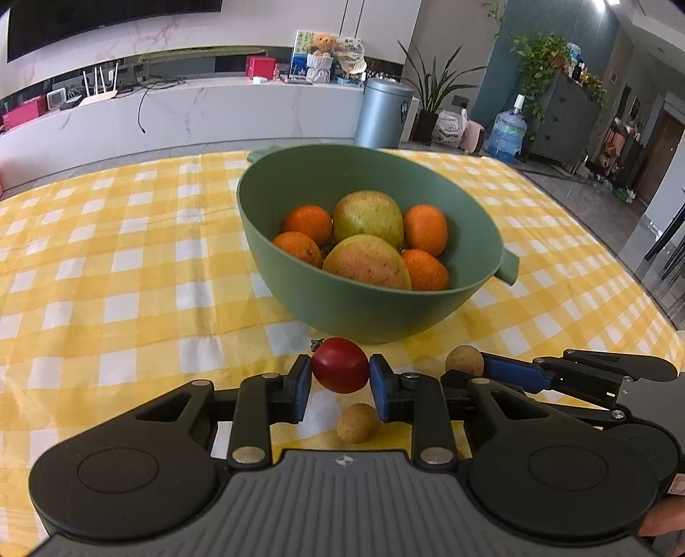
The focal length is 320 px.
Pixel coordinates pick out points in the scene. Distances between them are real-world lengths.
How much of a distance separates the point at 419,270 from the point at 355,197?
0.080m

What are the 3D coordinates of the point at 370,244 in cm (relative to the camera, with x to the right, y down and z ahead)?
(1.8, -2.9, 21.6)

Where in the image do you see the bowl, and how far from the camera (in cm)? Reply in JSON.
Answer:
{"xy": [351, 309], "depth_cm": 17.1}

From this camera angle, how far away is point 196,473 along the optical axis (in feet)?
0.166

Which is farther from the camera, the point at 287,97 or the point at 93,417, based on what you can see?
the point at 287,97

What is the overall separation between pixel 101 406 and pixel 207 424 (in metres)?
0.136

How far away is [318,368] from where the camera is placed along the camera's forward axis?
151mm

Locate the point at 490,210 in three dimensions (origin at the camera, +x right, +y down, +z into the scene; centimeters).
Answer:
(22.5, -11.7, 44.4)

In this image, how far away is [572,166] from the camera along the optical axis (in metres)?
2.797

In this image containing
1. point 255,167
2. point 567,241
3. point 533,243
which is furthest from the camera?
point 567,241

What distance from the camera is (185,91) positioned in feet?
3.752

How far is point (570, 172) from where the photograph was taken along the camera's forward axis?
2.832m

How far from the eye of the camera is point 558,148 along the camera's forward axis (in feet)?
8.119

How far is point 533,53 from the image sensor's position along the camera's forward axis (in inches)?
67.53

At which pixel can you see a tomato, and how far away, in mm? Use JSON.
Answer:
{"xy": [340, 364], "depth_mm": 148}

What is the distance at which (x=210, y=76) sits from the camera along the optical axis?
135.0cm

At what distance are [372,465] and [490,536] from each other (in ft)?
0.094

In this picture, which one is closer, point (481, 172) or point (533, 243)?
point (533, 243)

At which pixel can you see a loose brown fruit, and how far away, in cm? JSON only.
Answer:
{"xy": [357, 423], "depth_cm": 16.8}

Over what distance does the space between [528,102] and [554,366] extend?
2871 millimetres
